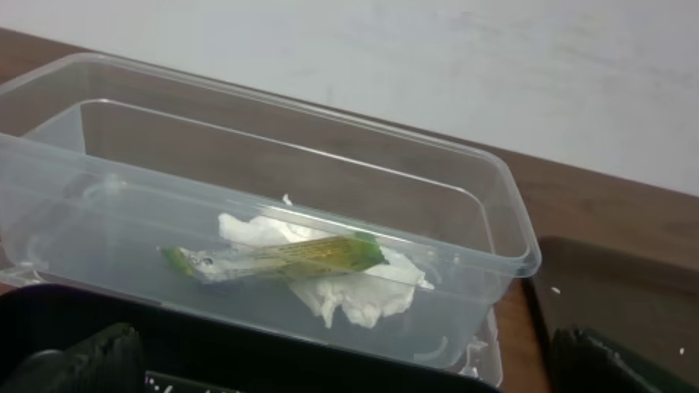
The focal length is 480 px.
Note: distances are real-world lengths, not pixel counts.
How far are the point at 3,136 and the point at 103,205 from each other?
0.185ft

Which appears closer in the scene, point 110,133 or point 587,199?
point 110,133

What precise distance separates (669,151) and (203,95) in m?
0.578

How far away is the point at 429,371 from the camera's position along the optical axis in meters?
0.251

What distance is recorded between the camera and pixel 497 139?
620 mm

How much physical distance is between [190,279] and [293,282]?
59 millimetres

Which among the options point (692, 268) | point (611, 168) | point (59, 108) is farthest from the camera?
point (611, 168)

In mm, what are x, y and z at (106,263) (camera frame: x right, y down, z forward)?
(-142, 39, 275)

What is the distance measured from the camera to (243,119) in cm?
35.0

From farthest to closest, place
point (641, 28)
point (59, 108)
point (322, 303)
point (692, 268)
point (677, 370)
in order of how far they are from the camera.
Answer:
1. point (641, 28)
2. point (692, 268)
3. point (677, 370)
4. point (59, 108)
5. point (322, 303)

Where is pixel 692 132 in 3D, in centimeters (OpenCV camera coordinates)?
(42.9, -8.1, 58.9)

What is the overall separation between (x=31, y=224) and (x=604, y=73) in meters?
0.593

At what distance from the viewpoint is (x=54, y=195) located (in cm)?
24.9

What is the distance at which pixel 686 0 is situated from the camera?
51.6 cm

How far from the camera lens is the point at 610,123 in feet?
1.947

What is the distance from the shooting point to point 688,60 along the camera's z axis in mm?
547

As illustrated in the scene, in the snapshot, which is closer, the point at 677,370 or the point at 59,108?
the point at 59,108

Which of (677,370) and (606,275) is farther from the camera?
(606,275)

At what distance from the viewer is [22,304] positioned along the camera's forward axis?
236 mm

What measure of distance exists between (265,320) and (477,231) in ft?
0.527

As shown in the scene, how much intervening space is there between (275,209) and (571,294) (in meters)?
0.280

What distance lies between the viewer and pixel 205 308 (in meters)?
0.286

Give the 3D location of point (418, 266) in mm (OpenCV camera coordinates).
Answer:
(36, 37, 251)
